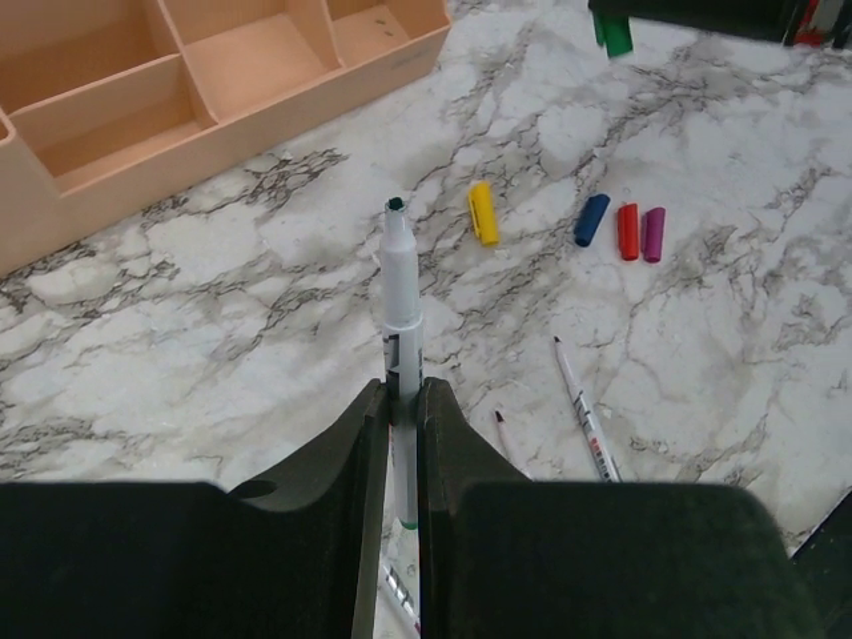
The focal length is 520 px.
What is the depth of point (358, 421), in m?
0.109
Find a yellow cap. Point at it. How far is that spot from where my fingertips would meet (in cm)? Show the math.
Where the fingertips would meet: at (405, 391), depth ≈ 14.9 cm
Yellow cap: at (482, 213), depth ≈ 33.5 cm
Ahead = object depth - fingertip depth = 33.5 - 14.9 = 18.6 cm
Right of the fingertips ≈ 4.0 cm
Down from the fingertips ≈ -9.1 cm
Total distance = √(ahead² + right² + down²) = √(18.6² + 4.0² + (-9.1)²) = 21.1 cm
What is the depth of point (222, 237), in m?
0.292
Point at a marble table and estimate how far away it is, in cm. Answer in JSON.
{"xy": [747, 345], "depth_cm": 38.3}
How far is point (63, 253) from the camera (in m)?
0.266
